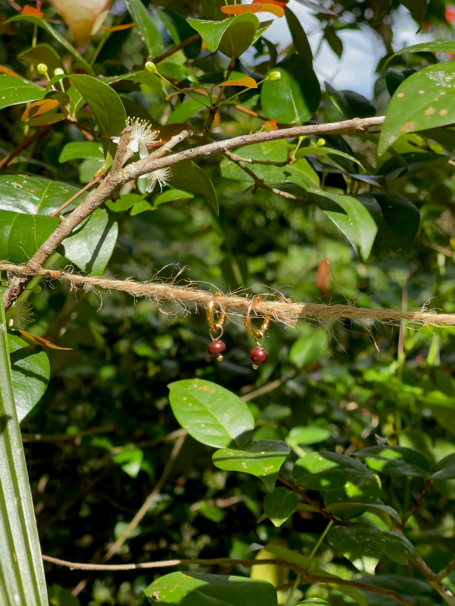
### In the real world, how wide is the leaf with spots @ (211, 412)?
1.1 inches.

### Estimate the physical length of the leaf with spots @ (211, 412) from the picture.
1.8 inches.

### What size is the gold hoop earring @ (256, 335) along its longest edge?
1.1 inches.

### Estimate the camera's range to the gold hoop earring @ (256, 335).
11.4 inches.

